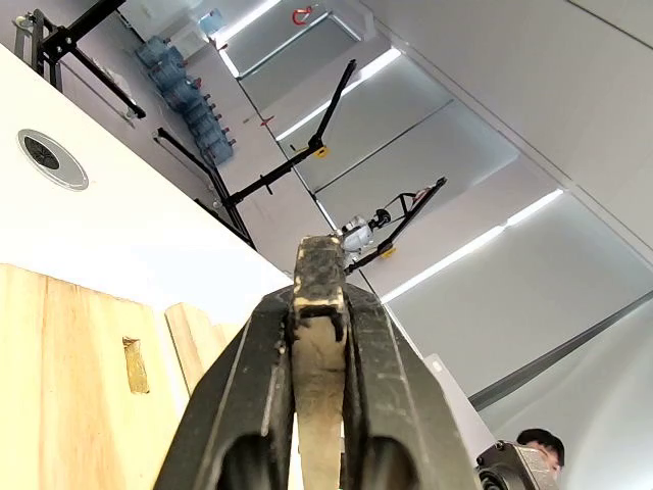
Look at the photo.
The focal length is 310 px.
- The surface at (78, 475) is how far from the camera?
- 0.129m from the camera.
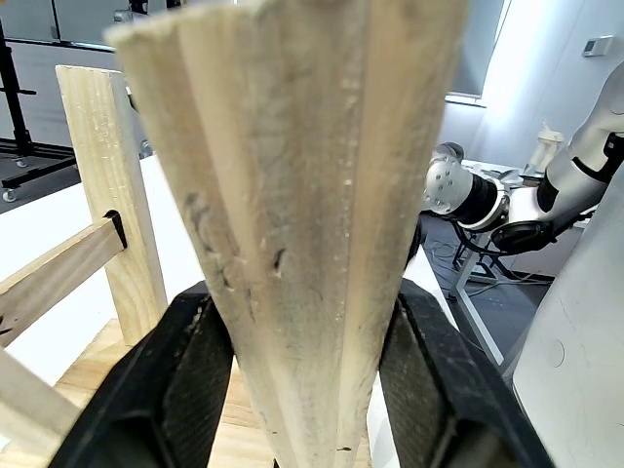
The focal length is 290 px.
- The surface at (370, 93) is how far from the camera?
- 0.046m from the camera.
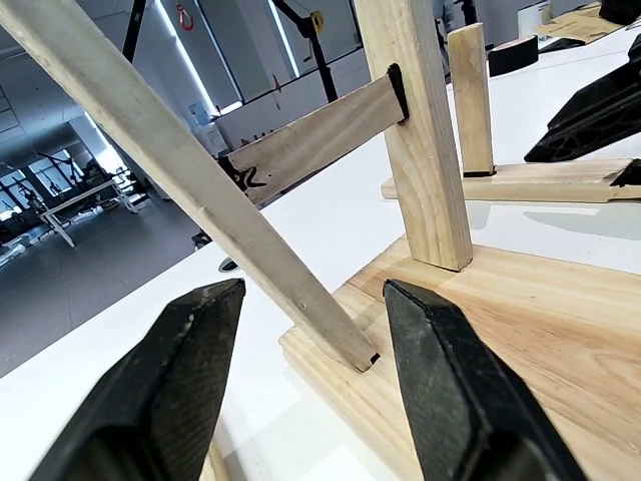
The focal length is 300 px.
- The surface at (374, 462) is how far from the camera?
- 0.148m from the camera.
